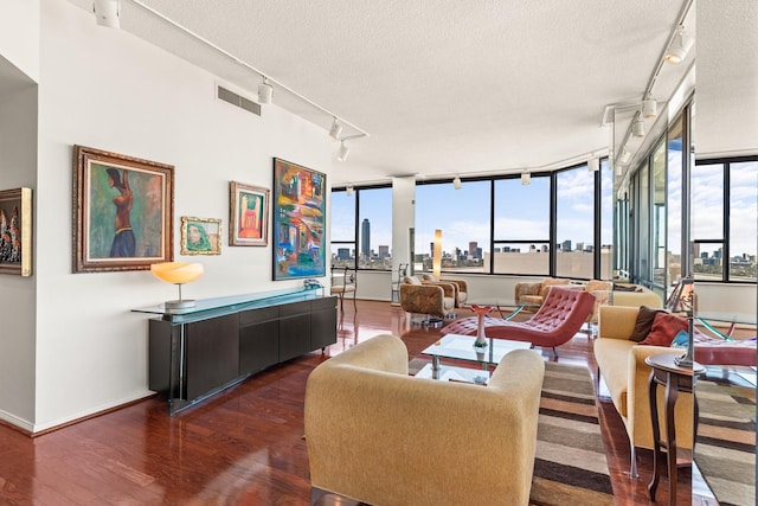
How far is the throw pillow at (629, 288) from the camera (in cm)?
450.8
